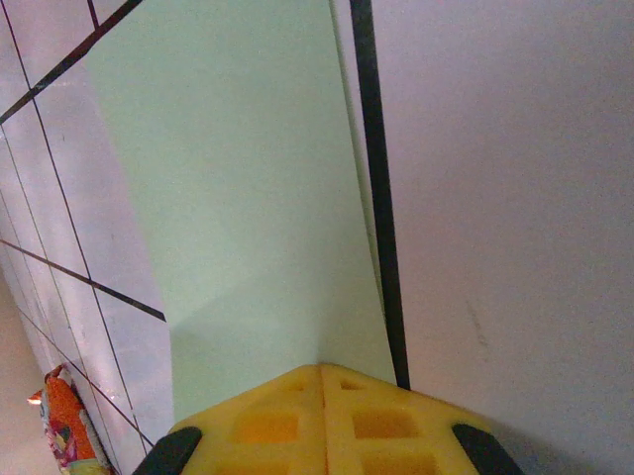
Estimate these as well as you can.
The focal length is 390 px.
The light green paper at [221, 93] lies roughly seven centimetres from the fingertips.
